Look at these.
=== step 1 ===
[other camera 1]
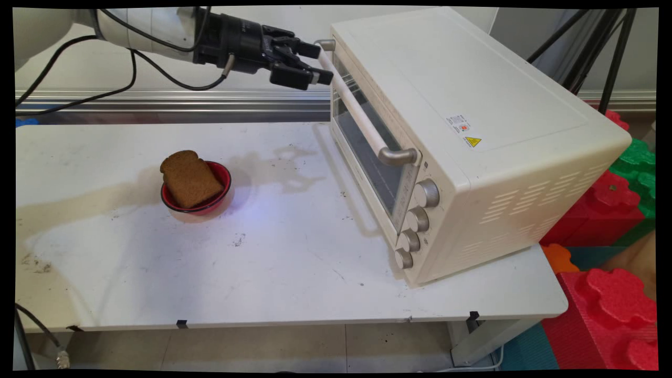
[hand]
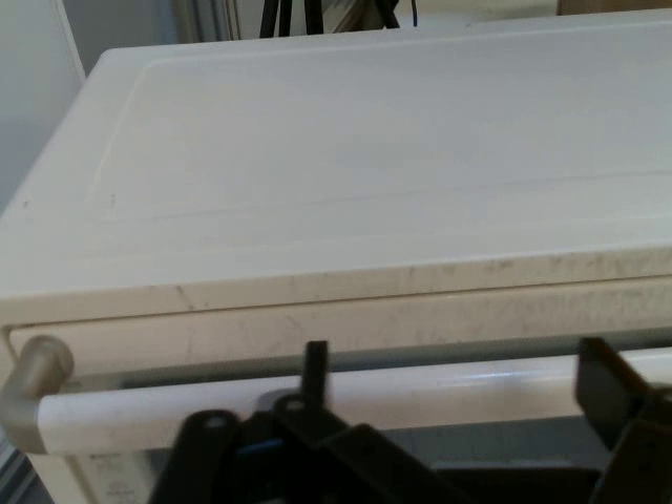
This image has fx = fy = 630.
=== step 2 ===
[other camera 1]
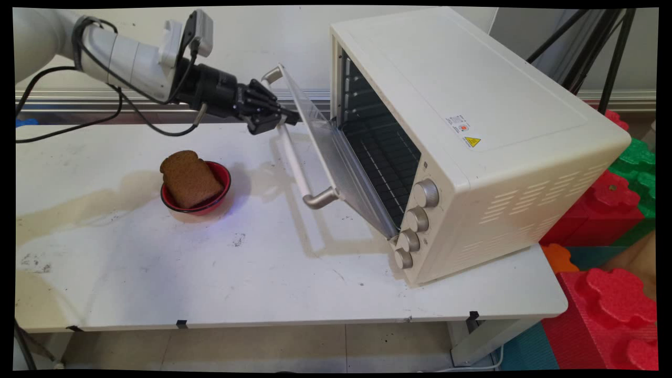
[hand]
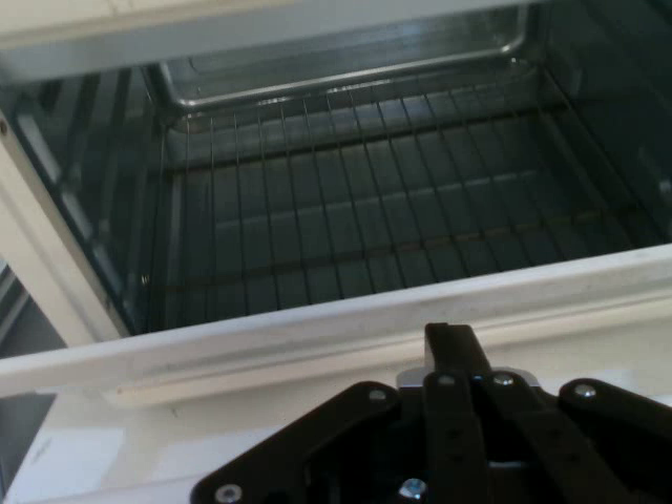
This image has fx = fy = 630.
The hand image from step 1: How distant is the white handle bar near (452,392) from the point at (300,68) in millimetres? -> Roughly 295 millimeters
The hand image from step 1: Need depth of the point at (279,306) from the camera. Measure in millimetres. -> Roughly 275 millimeters
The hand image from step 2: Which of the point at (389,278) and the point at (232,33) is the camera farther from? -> The point at (389,278)
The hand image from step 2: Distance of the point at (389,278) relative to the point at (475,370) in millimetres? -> Roughly 336 millimeters
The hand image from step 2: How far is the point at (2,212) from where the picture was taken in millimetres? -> Roughly 314 millimeters
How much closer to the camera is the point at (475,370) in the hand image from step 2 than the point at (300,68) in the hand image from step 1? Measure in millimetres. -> 312 millimeters
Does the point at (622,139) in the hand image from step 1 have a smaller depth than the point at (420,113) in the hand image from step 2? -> Yes
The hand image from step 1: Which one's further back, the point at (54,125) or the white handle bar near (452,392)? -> The point at (54,125)
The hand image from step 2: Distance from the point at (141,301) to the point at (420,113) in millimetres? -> Roughly 319 millimeters
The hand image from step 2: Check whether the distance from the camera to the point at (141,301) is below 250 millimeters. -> No
